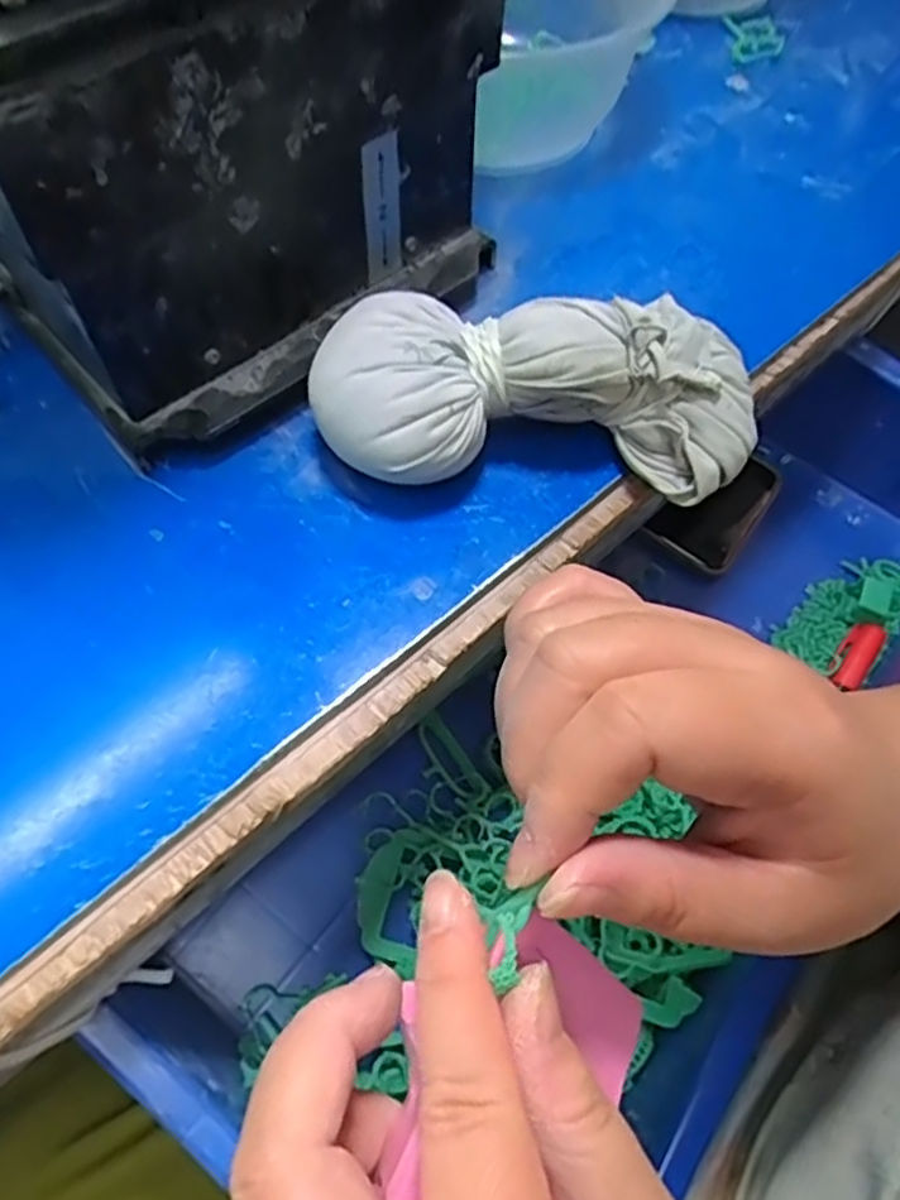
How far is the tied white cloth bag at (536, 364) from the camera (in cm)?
25.3
